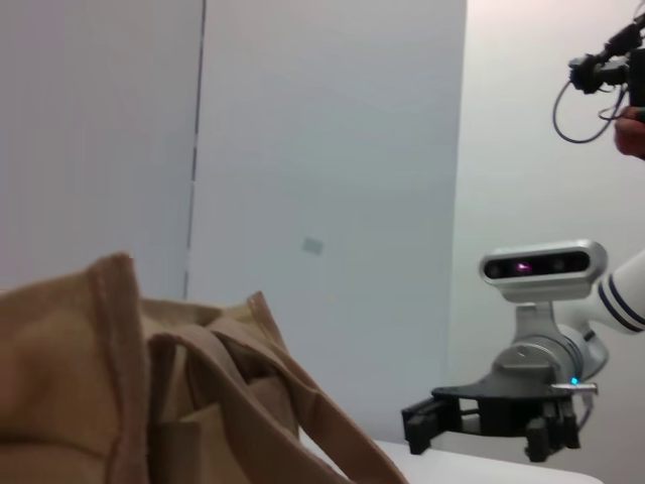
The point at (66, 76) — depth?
76.2 cm
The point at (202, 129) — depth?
108.7 cm
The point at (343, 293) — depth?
101.0 cm
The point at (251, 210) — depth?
105.1 cm
